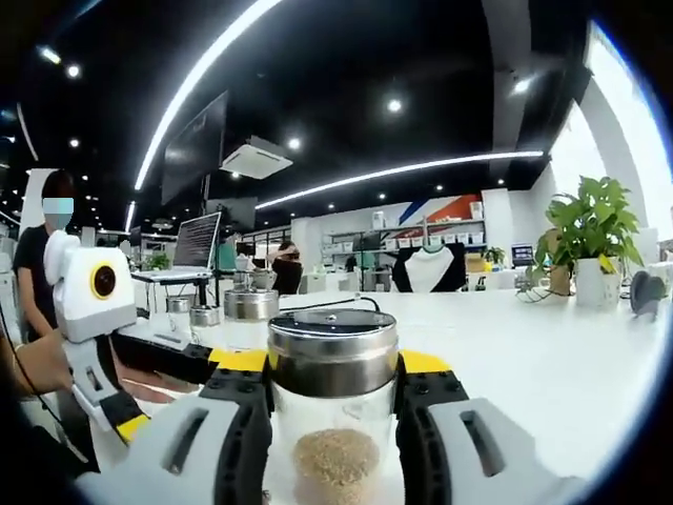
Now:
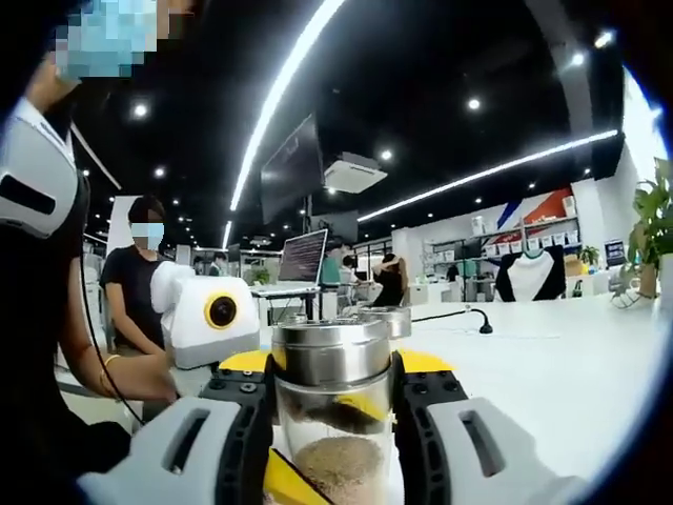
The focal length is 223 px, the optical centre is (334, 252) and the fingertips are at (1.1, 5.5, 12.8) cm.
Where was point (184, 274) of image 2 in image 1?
[73, 243]
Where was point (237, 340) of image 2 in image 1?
[118, 311]
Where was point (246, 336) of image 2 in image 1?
[126, 307]
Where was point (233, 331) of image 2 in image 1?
[115, 302]
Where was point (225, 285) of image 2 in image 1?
[107, 255]
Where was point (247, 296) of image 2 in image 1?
[126, 267]
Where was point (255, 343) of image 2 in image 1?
[133, 315]
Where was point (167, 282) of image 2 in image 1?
[59, 252]
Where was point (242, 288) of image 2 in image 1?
[121, 259]
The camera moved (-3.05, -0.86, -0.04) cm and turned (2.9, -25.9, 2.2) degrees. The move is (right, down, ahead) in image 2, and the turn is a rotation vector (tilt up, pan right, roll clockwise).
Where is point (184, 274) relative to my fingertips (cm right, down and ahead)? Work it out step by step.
In image 1: (73, 243)
Lens distortion: too large to triangulate
Estimated depth ~ 14.8 cm
Right of the camera ~ -11.9 cm
Down from the camera ~ 1.7 cm
Offset = (right, down, depth) - fingertips = (-11.9, 1.7, 14.8) - (1.1, 5.5, 12.8) = (-13.0, -3.8, 2.0) cm
Is that point where the fingertips would close? no
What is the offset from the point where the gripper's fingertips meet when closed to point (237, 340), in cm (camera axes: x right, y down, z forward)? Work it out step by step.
In image 1: (118, 311)
Lens distortion: too large to triangulate
Estimated depth ~ 14.3 cm
Right of the camera ~ -7.1 cm
Down from the camera ~ 6.4 cm
Offset = (right, down, depth) - fingertips = (-7.1, 6.4, 14.3) - (1.1, 5.5, 12.8) = (-8.2, 0.9, 1.5) cm
Is that point where the fingertips would close? no
